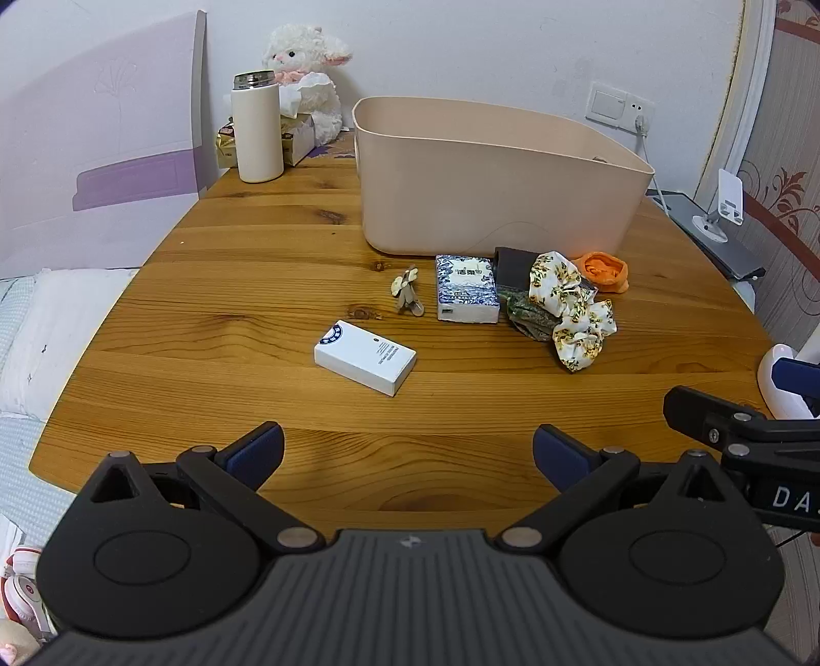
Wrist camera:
What's the minimum gripper opening that fits around the white box near (348, 350)? Use a full sentence.
A grasp on the white box near (348, 350) requires a jaw opening of about 3.4 cm.
Please identify which of the beige plastic bin near (454, 177) and the white box near (348, 350) is nearest the camera. Use a full sentence.
Between the beige plastic bin near (454, 177) and the white box near (348, 350), the one more in the foreground is the white box.
What's the range from the camera to the white plush lamb near (300, 54)? Use a full sentence.
The camera sees the white plush lamb near (300, 54) at a depth of 48.4 cm.
